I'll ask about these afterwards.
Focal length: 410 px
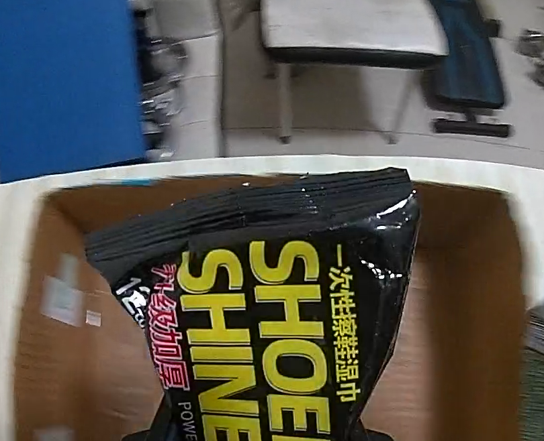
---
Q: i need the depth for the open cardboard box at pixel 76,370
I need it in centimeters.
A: It's 27.2 centimeters away.
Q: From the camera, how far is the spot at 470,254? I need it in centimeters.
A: Somewhere near 30.6 centimeters.
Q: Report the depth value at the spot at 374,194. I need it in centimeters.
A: Somewhere near 8.3 centimeters.
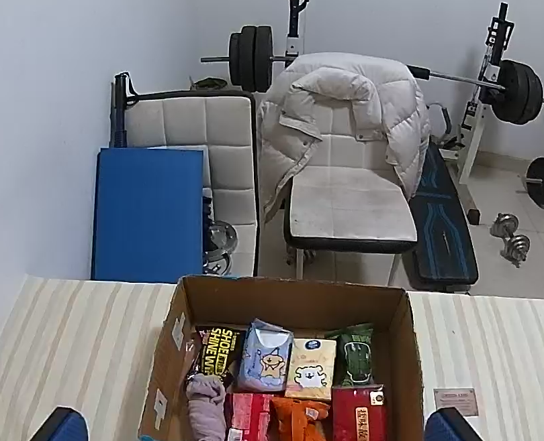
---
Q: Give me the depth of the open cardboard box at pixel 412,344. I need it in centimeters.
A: That's 49.1 centimeters.
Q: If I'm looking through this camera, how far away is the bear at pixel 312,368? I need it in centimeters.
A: Depth: 52.2 centimeters.
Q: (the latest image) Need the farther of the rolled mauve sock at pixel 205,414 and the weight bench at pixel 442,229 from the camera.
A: The weight bench sits farther back.
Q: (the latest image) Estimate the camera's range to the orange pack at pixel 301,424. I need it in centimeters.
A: Roughly 45.4 centimeters from the viewpoint.
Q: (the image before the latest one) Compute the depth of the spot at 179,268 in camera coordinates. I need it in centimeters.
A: Maybe 8.1 centimeters.
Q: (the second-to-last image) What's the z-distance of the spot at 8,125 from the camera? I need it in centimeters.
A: About 62.0 centimeters.
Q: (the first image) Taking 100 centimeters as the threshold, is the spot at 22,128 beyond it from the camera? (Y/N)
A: N
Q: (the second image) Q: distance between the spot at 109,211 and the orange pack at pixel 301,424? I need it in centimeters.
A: Around 77.2 centimeters.
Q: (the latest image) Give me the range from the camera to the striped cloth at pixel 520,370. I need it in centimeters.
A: The camera is 56.3 centimeters from the striped cloth at pixel 520,370.
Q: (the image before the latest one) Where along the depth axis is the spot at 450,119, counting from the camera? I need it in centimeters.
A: The spot at 450,119 sits about 123.1 centimeters away.
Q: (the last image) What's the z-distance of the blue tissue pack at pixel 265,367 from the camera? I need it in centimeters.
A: Maybe 54.1 centimeters.
